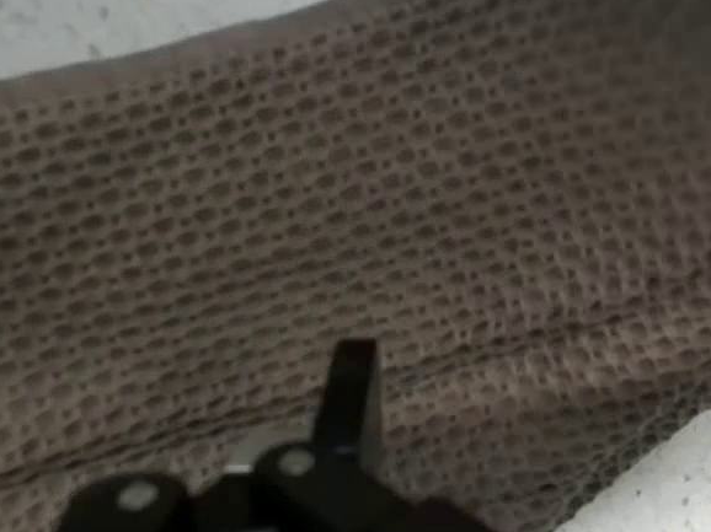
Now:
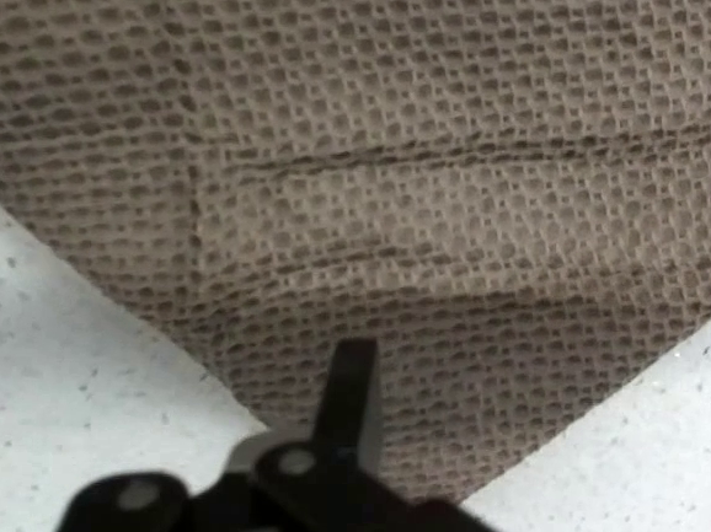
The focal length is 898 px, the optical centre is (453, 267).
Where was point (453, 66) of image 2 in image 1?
[134, 345]
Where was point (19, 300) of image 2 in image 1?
out of view
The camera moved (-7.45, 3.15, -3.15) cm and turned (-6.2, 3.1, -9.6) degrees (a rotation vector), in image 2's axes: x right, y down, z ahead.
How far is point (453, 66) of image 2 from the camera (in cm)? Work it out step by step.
Same point in image 1: (134, 345)
Lens distortion: small
Without the rotation = (134, 345) rotated by (6.2, -3.1, 9.6) degrees = (78, 189)
Shift in x = 78 - 453 = -375 px
Pixels from centre = 78 - 453 = -375 px
Depth = (focal length * move right - pixels from centre * move ahead) / shift = (898 * (-7.45) - (-375) * (-3.15)) / (-375) = (-6690.1 - 1181.25) / (-375) = -7871.35 / (-375) = 21.0 cm
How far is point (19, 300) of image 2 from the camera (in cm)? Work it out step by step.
Same point in image 1: out of view, so can't triangulate
Depth by eye ~ 23.1 cm
